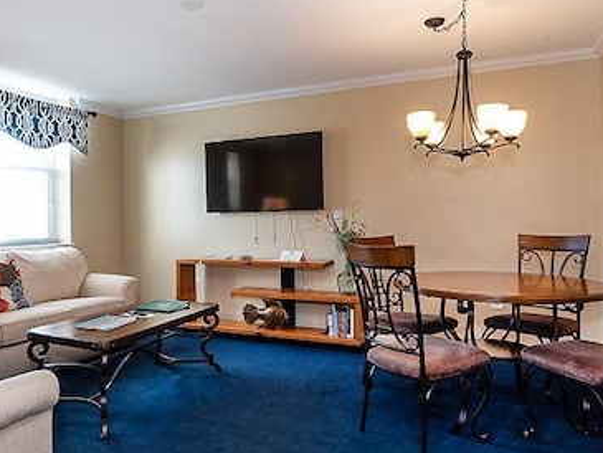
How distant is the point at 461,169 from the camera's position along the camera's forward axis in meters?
4.36

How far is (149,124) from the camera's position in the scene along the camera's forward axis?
5.44 metres

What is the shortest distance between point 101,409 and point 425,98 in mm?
3497

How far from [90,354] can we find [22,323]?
0.66 meters

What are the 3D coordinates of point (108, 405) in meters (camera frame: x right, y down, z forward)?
(-1.19, 1.10, 2.98)

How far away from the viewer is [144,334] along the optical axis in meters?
2.94

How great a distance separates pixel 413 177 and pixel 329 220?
2.79 feet

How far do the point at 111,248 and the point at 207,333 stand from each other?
2074mm

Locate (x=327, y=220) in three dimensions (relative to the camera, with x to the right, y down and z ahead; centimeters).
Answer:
(24, -5, 476)

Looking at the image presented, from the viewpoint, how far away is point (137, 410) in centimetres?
294

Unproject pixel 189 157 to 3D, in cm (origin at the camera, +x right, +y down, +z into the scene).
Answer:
(-121, -73, 527)

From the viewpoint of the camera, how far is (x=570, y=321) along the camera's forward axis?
135 inches

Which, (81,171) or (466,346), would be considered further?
(81,171)

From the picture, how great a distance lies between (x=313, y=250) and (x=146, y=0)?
2.71 meters

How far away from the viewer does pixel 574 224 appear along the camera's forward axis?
13.5 ft

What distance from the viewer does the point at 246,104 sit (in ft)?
16.5

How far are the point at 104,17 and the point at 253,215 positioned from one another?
244 centimetres

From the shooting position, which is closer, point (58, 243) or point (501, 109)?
point (501, 109)

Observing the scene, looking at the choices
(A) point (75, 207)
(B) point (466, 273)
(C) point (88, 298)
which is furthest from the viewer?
(A) point (75, 207)

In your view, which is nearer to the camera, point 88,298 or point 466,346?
point 466,346

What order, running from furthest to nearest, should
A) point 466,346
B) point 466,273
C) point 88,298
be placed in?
point 88,298, point 466,273, point 466,346

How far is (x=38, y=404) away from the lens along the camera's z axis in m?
1.59

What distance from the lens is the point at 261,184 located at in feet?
15.8
